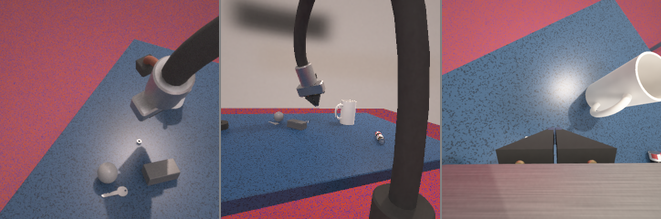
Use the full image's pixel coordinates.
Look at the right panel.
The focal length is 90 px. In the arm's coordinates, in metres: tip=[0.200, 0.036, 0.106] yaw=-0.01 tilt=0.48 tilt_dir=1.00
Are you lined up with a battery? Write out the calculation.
Battery: pixel (654, 157)
Spot straight below the gripper: (544, 128)
Error right in the picture ≈ 0.248 m
Error up in the picture ≈ -0.073 m
Picture right, in the arm's axes = (cos(yaw), sin(yaw)) = (cos(-0.01), sin(-0.01)) = (1.000, -0.010)
Picture up, in the arm's axes = (-sin(yaw), cos(yaw)) = (0.010, 1.000)
Move = error right × picture right + error up × picture up = 0.248 × (1.000, -0.010) + (-0.073) × (0.010, 1.000) = (0.247, -0.075) m
Target = tip + move = (0.200, 0.036) + (0.247, -0.075) = (0.447, -0.039) m
Length of the move = √(0.247² + (-0.075)²) = 0.258 m
Lined up (within 0.02 m)? 0.258 ≥ 0.02, so no
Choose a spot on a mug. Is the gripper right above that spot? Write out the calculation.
Mug: pixel (626, 86)
Spot straight below the gripper: (544, 128)
Error right in the picture ≈ 0.094 m
Error up in the picture ≈ 0.055 m
Picture right, in the arm's axes = (cos(yaw), sin(yaw)) = (cos(-0.01), sin(-0.01)) = (1.000, -0.010)
Picture up, in the arm's axes = (-sin(yaw), cos(yaw)) = (0.010, 1.000)
Move = error right × picture right + error up × picture up = 0.094 × (1.000, -0.010) + 0.055 × (0.010, 1.000) = (0.095, 0.054) m
Target = tip + move = (0.200, 0.036) + (0.095, 0.054) = (0.295, 0.090) m
Length of the move = √(0.095² + 0.054²) = 0.109 m
Lined up (within 0.02 m)? 0.109 ≥ 0.02, so no
